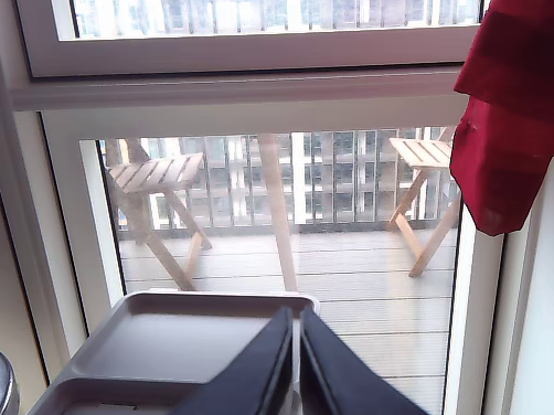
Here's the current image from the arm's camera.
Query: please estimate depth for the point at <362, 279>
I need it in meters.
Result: The point at <362, 279> sits about 0.815 meters away.
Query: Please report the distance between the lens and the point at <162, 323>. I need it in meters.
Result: Around 0.596 meters.
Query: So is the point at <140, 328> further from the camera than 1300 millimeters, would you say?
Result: nope
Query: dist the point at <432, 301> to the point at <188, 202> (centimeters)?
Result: The distance is about 42.7 centimeters.
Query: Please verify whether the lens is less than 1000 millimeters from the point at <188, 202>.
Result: yep
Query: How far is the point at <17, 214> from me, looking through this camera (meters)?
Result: Close to 0.669 meters.
